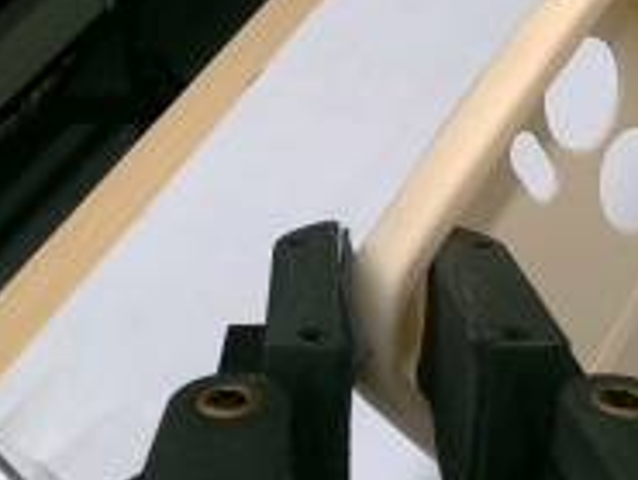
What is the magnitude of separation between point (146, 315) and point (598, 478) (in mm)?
360

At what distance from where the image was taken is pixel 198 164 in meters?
0.478

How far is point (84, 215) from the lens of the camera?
0.533 metres

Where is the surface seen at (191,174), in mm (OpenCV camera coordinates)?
(-79, -40, 474)

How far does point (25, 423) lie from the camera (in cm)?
38.8

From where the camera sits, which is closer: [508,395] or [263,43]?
[508,395]

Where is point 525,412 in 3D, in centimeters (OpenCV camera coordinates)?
(2.3, 1.9, 8.0)

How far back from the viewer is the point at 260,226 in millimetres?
414

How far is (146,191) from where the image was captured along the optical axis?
1.701 feet

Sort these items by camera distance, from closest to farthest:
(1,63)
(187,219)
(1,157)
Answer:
(187,219), (1,63), (1,157)

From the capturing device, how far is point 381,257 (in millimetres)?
102

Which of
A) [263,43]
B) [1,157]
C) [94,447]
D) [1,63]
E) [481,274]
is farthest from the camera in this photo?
[1,157]

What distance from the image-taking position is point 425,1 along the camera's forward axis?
0.490m

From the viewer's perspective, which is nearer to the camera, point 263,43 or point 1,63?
point 263,43

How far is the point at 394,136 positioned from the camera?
41.5cm

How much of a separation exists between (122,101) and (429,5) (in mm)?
672

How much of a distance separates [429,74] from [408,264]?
1.169 feet

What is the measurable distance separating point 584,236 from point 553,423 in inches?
2.43

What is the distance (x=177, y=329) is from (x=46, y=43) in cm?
151.9

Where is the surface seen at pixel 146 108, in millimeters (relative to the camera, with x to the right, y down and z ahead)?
(-233, -177, 1037)

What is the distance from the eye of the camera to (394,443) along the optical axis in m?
0.292

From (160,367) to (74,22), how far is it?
61.37 inches

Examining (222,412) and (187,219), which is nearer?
(222,412)
